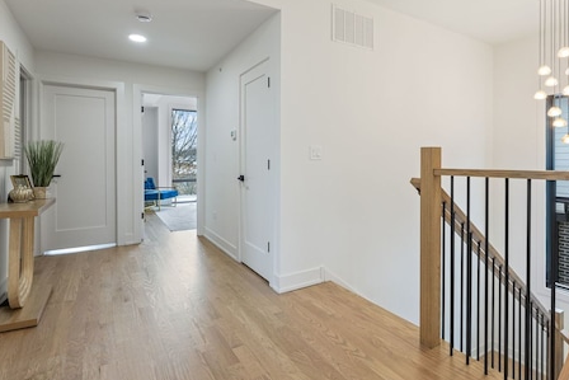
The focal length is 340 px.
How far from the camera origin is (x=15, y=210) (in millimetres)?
2291

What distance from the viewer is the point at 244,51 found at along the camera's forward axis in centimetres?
348

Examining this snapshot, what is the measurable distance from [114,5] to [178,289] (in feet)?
7.84

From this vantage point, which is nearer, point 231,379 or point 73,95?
point 231,379

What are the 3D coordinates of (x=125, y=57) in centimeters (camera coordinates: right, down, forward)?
(-190, -161, 417)

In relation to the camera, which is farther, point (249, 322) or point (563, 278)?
point (563, 278)

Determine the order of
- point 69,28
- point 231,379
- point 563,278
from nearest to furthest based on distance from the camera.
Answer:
1. point 231,379
2. point 69,28
3. point 563,278

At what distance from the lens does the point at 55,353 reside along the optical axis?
6.94 ft

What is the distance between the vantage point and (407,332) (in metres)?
2.22

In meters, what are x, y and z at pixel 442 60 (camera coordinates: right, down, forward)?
(1.91, -1.56, 3.84)

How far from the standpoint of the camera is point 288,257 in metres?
2.94

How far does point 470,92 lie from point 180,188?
7568mm

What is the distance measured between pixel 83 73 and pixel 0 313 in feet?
9.10

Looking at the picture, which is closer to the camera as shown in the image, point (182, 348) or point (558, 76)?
point (182, 348)

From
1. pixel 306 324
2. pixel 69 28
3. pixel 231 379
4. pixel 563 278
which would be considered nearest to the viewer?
pixel 231 379

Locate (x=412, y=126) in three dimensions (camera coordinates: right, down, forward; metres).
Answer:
(1.42, -0.71, 3.61)

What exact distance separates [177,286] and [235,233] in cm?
95

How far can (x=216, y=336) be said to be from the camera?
226 centimetres

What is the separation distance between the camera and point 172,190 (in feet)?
27.8

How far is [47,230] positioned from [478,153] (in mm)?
5381

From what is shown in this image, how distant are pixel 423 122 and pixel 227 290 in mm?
2693

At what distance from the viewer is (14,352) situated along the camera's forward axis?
84.3 inches

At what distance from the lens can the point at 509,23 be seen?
3612 millimetres
